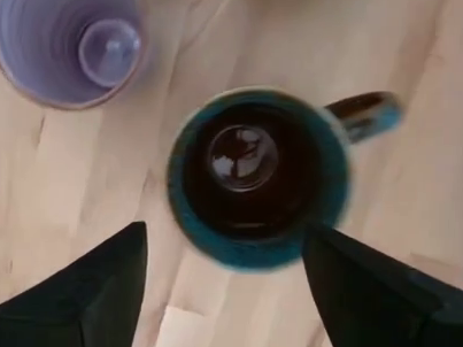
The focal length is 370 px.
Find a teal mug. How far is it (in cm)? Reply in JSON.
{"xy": [261, 179], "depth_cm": 29.9}
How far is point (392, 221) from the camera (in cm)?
30.9
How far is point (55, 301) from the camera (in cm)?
6.1
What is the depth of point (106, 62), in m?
0.292
